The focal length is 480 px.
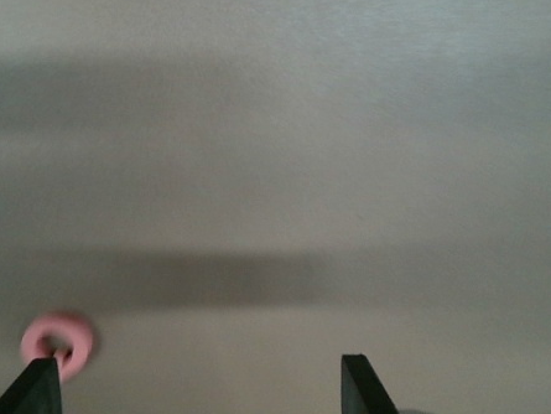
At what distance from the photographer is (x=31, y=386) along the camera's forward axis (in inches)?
4.96

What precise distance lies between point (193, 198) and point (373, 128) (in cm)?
8.6

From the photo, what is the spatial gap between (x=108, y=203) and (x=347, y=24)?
13.1 centimetres

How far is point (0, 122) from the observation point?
19.6cm

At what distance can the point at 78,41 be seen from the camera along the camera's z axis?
0.19 meters

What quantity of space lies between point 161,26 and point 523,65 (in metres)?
0.16

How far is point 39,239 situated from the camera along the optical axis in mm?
213

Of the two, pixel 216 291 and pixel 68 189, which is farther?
pixel 216 291

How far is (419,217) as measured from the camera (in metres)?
0.23

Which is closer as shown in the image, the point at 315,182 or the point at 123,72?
the point at 123,72

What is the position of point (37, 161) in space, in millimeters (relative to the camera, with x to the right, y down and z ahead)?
(-105, -20, 203)

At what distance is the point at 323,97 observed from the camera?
210 millimetres

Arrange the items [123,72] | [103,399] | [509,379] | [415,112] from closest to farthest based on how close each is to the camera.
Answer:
[123,72], [415,112], [103,399], [509,379]

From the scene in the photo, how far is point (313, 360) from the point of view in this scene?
9.74 inches

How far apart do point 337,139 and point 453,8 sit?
2.88 inches

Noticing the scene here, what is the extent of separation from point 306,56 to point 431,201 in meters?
0.09

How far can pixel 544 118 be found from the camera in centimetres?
22.5

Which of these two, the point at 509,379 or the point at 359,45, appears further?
the point at 509,379

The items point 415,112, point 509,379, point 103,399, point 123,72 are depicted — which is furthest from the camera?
point 509,379

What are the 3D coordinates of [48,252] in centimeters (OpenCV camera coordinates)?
(-10.6, 2.1, 21.6)

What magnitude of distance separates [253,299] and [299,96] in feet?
0.32

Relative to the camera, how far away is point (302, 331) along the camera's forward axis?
0.24 meters

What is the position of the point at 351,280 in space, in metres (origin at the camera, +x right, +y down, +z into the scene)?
(0.036, 0.035, 0.237)
